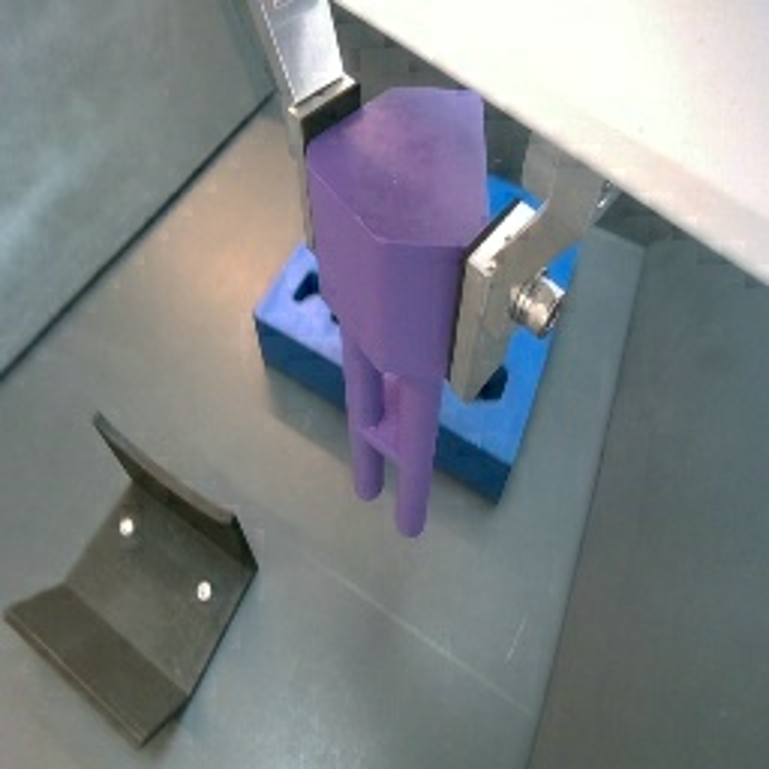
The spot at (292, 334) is 5 cm above the table.
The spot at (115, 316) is 0 cm above the table.
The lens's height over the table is 34 cm.
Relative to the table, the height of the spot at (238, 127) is 0 cm.
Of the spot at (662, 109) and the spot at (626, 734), the spot at (662, 109) is higher.
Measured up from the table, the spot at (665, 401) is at 4 cm.
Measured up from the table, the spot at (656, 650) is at 6 cm.
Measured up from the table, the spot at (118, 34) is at 9 cm.
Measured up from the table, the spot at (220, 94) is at 3 cm.
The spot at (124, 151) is 4 cm above the table.
